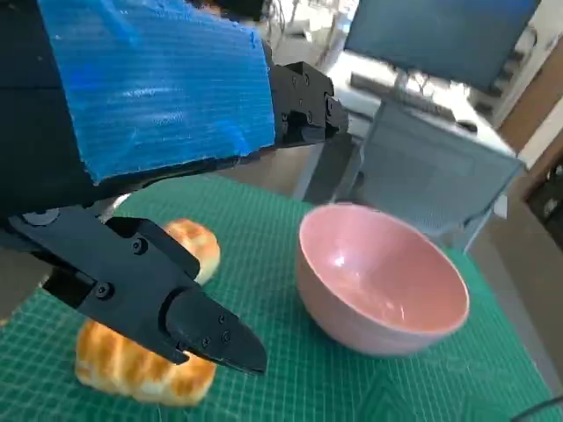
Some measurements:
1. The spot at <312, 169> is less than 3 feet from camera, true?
No
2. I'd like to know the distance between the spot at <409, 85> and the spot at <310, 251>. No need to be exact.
4 feet
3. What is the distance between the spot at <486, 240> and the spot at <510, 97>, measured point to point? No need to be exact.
7 feet
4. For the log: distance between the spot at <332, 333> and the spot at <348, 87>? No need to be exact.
4 feet
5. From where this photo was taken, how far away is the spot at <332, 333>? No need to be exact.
1 foot
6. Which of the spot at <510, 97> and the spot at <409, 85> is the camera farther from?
The spot at <510, 97>
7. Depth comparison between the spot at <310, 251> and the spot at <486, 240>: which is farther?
The spot at <486, 240>
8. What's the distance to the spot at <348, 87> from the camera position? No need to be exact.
4 feet
